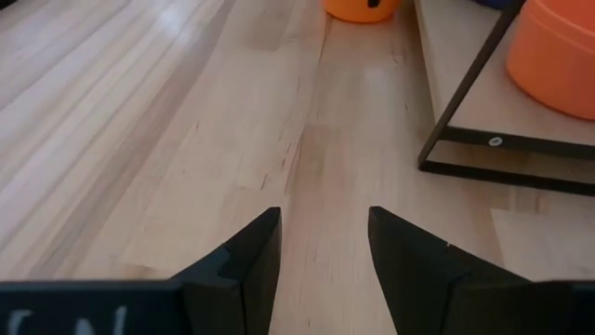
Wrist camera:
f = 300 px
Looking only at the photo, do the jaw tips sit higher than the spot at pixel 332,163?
no
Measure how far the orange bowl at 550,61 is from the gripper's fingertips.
188 mm
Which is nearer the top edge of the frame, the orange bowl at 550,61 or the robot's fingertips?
the orange bowl at 550,61
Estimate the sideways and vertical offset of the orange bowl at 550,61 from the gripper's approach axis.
147 mm right; 56 mm up
